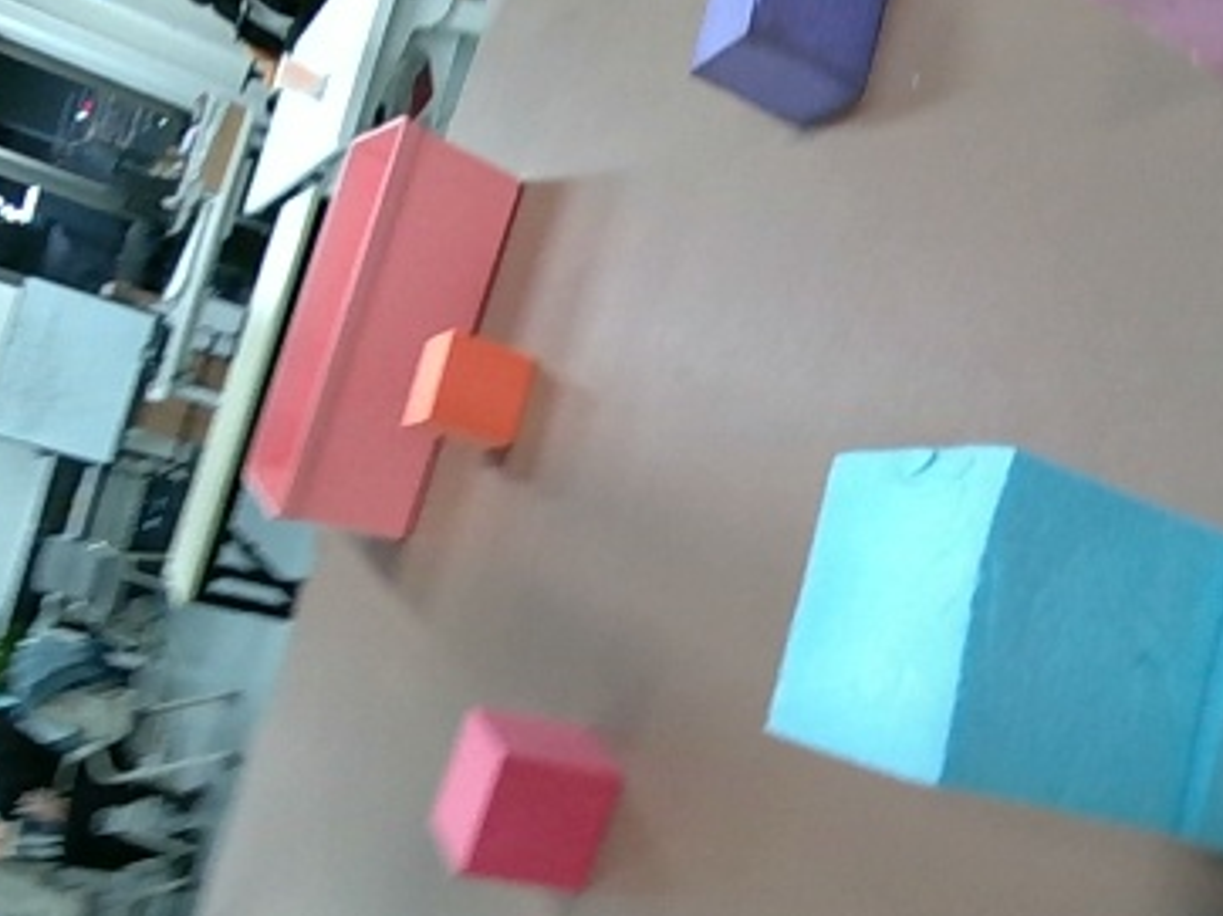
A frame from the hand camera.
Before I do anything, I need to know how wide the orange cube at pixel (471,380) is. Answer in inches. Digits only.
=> 3.2
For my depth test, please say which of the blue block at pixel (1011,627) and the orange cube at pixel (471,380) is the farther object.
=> orange cube
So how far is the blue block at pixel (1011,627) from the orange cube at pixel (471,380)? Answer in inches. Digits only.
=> 28.2
